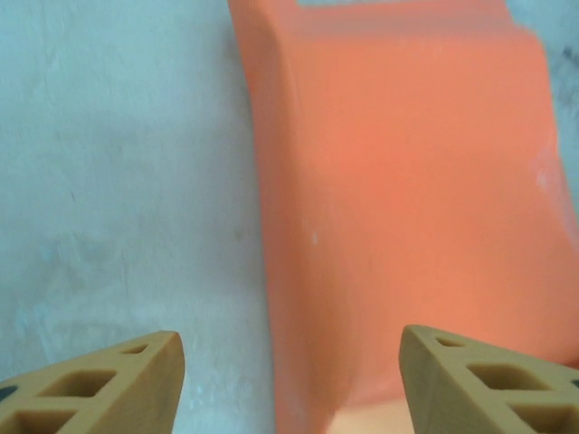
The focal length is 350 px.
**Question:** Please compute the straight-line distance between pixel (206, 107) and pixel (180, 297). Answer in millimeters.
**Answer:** approx. 111 millimeters

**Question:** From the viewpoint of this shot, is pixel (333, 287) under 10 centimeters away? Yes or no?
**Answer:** no

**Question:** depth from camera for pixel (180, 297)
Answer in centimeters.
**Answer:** approx. 18.4 centimeters

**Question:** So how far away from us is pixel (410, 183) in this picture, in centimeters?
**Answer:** approx. 14.7 centimeters

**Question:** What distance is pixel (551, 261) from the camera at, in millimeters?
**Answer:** approx. 159 millimeters

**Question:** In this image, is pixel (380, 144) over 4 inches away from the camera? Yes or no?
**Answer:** yes

